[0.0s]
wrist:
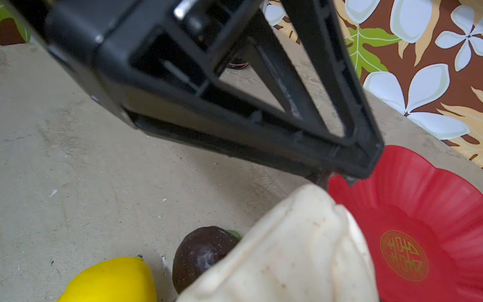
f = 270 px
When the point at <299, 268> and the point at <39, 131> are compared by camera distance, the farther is the point at <39, 131>.
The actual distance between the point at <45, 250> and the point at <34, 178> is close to 3.2 inches.
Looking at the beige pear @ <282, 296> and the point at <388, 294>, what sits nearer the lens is the beige pear @ <282, 296>.
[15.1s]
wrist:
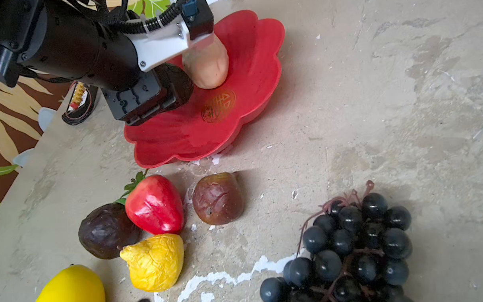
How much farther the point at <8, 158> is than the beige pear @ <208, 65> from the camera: 12.7 inches.
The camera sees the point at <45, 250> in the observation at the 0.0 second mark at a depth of 9.8 inches.
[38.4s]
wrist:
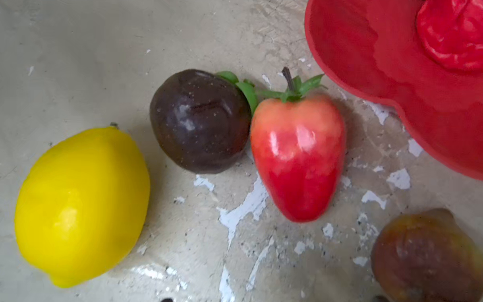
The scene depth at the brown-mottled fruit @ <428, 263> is 4.7 inches.
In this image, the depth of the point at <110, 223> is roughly 6.0 inches.
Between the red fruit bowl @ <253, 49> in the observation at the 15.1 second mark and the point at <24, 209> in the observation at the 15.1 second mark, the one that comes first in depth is the red fruit bowl @ <253, 49> in the observation at the 15.1 second mark.
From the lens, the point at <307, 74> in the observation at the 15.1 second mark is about 13.6 inches away.
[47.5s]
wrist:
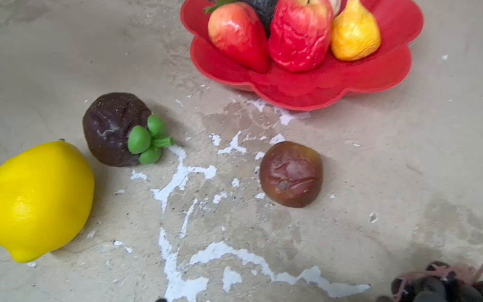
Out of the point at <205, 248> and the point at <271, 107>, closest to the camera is the point at <205, 248>.
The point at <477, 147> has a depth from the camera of 9.5 inches.
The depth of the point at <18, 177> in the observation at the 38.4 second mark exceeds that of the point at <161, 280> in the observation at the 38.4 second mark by 1.7 inches.
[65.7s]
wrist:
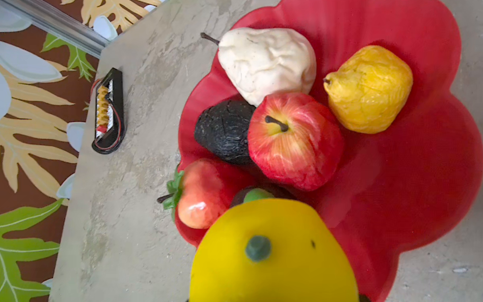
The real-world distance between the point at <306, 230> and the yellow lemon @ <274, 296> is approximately 0.8 inches.
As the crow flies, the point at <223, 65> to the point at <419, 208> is 7.3 inches.
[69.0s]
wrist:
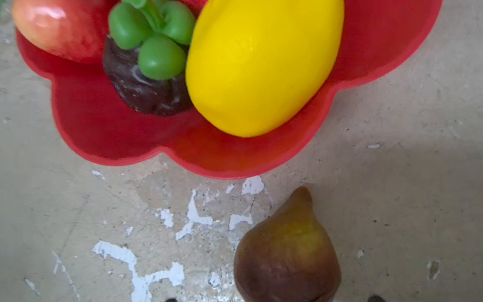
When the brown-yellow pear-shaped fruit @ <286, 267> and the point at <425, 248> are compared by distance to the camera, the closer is the brown-yellow pear-shaped fruit @ <286, 267>.
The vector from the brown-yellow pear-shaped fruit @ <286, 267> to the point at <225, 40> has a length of 3.6 inches.
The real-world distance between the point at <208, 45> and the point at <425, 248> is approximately 5.8 inches.
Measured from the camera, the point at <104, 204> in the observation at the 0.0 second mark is 11.3 inches away.
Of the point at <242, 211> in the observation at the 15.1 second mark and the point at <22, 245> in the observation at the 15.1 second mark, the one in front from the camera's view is the point at <242, 211> in the observation at the 15.1 second mark.
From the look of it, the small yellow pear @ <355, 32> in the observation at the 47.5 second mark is 10.8 inches from the camera.
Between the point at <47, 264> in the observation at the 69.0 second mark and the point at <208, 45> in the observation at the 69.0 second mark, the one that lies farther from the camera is the point at <47, 264> in the observation at the 69.0 second mark.
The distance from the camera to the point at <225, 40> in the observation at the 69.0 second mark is 4.3 inches.
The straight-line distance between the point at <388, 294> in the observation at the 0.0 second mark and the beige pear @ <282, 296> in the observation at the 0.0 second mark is 10.2 inches.
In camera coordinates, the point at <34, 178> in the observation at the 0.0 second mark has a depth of 11.7 inches.
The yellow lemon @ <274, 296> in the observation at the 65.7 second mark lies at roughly 2.7 inches from the camera.
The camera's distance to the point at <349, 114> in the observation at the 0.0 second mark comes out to 3.3 inches.
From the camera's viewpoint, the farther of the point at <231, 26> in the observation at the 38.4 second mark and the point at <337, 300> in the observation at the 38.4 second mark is the point at <231, 26> in the observation at the 38.4 second mark.
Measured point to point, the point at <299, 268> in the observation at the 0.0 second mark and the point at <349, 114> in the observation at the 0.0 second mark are 1.9 inches apart.
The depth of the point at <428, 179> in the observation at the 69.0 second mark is 5.6 inches.
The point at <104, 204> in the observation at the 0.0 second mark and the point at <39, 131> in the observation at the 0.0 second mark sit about 5.1 inches from each other.
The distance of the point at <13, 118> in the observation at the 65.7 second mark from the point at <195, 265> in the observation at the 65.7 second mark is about 25.9 inches.
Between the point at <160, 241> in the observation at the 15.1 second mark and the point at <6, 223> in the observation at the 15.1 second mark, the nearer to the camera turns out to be the point at <160, 241> in the observation at the 15.1 second mark.
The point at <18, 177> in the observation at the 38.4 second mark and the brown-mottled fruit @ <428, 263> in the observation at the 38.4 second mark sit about 11.2 inches from each other.
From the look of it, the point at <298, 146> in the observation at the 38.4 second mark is 5.7 inches from the camera.
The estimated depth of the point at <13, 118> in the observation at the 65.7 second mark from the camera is 22.8 inches.
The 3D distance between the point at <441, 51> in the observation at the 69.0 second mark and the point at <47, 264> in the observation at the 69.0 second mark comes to 11.8 inches.
